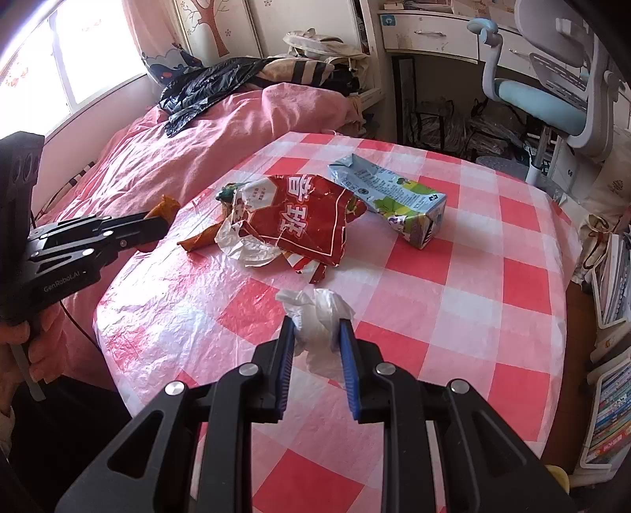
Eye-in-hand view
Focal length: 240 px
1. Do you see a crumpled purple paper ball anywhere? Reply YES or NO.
NO
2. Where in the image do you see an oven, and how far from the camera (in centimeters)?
The camera can't see the oven from here.
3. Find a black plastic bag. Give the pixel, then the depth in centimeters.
[205, 87], 63 cm
